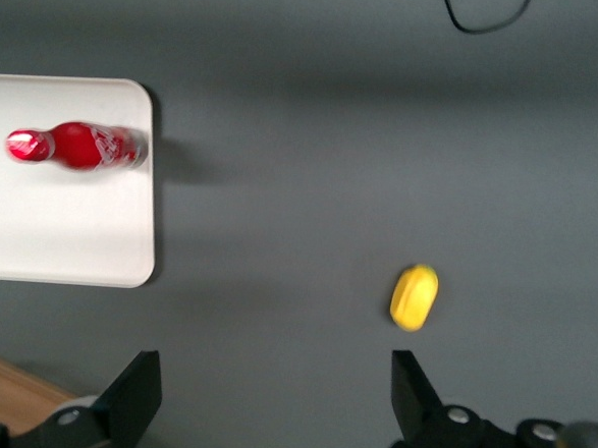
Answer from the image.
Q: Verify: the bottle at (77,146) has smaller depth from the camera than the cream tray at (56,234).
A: yes
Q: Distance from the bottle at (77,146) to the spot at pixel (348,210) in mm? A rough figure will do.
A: about 309 millimetres
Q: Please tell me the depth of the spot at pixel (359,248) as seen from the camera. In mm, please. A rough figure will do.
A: about 509 millimetres
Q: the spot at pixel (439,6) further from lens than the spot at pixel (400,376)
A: yes
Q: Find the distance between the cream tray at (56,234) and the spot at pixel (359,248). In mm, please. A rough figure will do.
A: about 398 millimetres
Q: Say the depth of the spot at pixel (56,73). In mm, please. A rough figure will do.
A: about 479 millimetres
